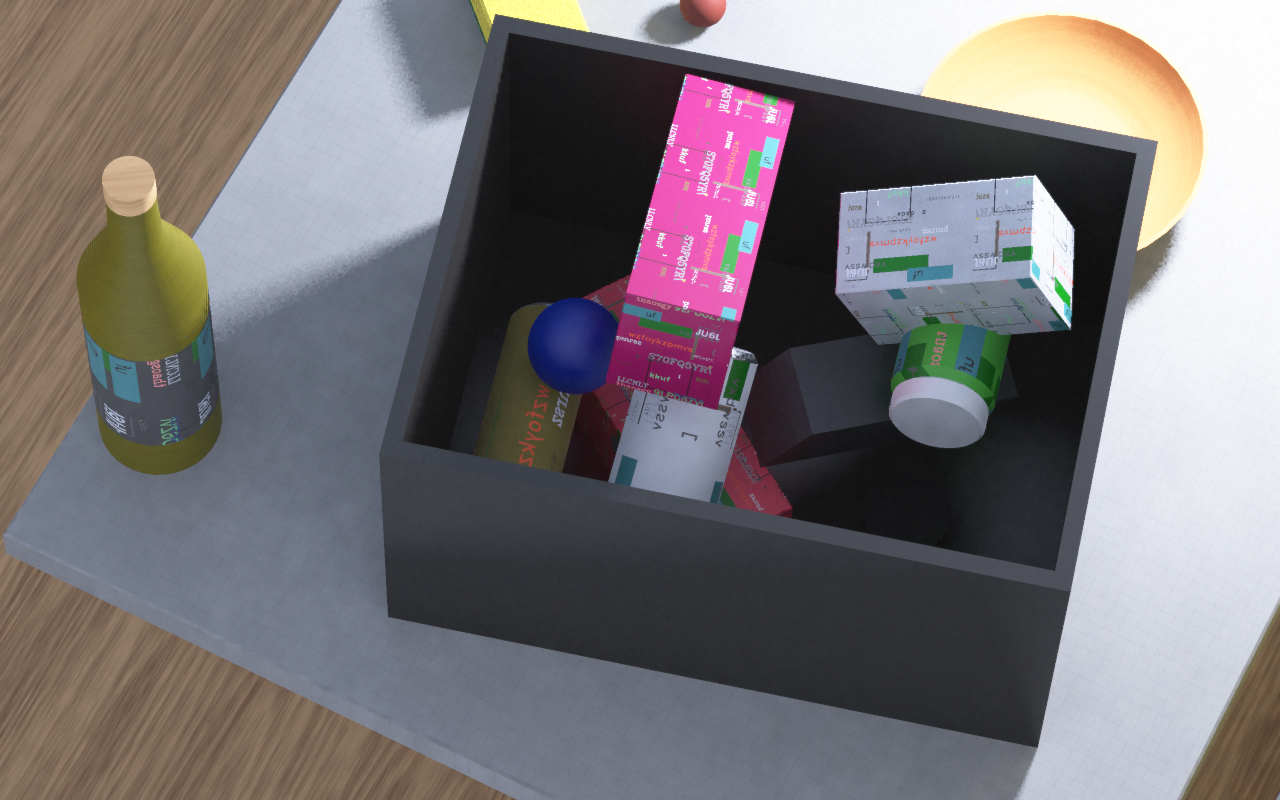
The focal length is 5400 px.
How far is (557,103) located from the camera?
326.7 centimetres

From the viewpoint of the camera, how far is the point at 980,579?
3.06m

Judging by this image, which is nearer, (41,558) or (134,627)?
(41,558)

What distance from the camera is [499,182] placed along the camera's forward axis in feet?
10.86

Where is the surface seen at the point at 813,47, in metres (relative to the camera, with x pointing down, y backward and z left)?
(-0.226, -3.460, -0.111)

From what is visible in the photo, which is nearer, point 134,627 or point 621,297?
point 621,297

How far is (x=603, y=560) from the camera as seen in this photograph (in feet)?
10.29

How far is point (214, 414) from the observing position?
3.29 m

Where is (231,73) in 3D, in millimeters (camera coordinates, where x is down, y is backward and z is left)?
(-255, -4223, 319)

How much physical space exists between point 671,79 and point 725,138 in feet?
0.23

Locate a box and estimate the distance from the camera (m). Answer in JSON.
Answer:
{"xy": [956, 258], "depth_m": 3.110}

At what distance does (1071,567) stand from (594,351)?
12.45 inches

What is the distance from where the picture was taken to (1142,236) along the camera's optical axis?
132.74 inches

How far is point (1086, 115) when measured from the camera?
3436 millimetres

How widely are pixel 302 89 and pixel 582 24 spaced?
0.18 metres

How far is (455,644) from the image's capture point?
3264 mm

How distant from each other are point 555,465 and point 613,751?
0.18m

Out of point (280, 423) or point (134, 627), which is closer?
point (280, 423)
